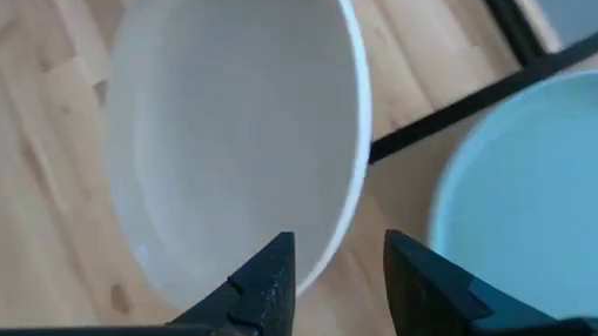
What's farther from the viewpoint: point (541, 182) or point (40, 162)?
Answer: point (40, 162)
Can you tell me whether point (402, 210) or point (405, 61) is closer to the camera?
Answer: point (402, 210)
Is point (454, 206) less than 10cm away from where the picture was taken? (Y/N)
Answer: N
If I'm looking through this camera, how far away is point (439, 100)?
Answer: 38.2cm
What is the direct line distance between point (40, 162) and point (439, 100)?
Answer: 43.3cm
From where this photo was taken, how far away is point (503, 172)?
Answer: 20.5cm
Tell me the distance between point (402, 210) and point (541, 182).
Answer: 7.7cm
